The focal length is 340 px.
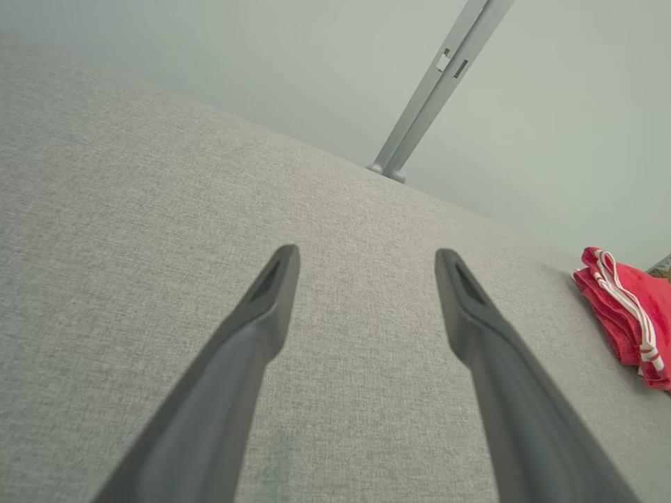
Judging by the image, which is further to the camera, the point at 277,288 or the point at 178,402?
the point at 277,288

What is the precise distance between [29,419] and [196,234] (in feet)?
0.411

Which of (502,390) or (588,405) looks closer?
(502,390)

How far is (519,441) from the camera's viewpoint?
60 mm

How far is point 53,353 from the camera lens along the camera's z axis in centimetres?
14.8

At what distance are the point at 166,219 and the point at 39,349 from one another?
0.329 feet

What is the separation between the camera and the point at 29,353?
0.474ft

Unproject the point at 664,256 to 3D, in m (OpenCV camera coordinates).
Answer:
(1.093, 0.012, 1.040)

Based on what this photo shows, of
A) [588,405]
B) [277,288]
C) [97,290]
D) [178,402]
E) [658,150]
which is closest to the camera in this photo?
[178,402]

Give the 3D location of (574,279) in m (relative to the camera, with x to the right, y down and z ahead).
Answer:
(0.329, 0.038, 0.447)

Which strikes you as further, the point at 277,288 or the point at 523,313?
the point at 523,313

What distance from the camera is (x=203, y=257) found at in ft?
0.707

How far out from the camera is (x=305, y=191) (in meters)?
0.313

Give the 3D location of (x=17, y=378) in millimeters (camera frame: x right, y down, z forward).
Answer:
(-128, 51, 137)

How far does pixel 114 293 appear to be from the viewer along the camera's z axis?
177mm

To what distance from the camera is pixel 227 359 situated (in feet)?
0.243

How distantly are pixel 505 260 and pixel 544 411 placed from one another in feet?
1.237

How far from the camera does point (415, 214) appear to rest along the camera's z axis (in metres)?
0.381

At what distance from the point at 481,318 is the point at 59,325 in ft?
0.583

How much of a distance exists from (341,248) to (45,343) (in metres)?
0.188

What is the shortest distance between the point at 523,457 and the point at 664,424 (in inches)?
15.94

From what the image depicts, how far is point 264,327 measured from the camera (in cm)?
8.4

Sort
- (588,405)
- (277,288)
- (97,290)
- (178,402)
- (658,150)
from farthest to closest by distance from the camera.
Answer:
(658,150)
(588,405)
(97,290)
(277,288)
(178,402)
